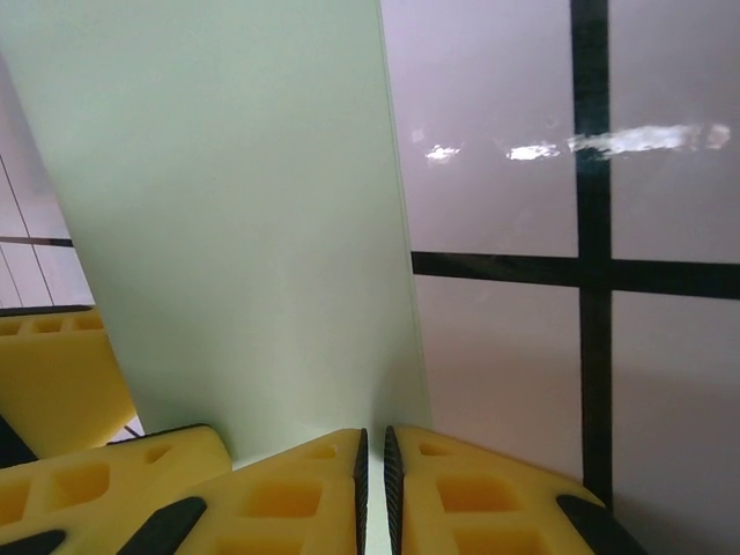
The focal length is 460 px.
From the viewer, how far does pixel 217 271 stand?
108 mm

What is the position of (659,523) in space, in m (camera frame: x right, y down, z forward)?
(0.039, 0.033, 0.061)

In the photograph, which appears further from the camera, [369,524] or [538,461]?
[369,524]

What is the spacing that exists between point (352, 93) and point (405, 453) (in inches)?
2.34

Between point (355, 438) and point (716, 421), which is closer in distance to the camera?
point (716, 421)

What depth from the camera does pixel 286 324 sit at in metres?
0.102

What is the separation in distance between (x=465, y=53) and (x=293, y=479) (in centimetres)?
6.5

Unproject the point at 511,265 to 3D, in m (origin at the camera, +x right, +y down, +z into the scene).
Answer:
(0.020, -0.002, 0.064)

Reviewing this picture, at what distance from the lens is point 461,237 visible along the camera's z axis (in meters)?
0.068

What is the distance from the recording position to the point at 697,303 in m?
0.051

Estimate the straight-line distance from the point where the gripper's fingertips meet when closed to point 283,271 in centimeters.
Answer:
4.2

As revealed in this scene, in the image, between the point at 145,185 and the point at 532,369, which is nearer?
the point at 532,369

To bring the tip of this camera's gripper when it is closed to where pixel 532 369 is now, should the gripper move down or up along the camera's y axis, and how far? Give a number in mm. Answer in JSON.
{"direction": "up", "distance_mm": 22}

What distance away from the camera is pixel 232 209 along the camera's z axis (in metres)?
0.097

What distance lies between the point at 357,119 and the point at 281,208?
0.025 m

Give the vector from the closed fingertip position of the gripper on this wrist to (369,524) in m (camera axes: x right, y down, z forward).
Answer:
(-0.002, 0.023, 0.015)

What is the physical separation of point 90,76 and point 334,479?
0.326 ft

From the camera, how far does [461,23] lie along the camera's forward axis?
0.058m

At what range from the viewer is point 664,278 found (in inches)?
2.05

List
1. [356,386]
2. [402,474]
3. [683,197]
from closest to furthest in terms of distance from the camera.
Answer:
[683,197] < [402,474] < [356,386]

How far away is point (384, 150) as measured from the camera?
72 mm

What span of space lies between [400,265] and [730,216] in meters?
0.045

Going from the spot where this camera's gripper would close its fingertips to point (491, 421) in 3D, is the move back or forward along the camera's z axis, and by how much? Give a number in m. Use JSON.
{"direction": "back", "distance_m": 0.018}

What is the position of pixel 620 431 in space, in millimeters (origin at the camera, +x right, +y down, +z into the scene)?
(34, 20, 61)

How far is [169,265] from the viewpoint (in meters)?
0.114

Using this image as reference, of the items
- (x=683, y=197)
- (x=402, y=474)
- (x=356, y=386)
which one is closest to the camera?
(x=683, y=197)

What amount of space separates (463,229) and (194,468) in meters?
0.082
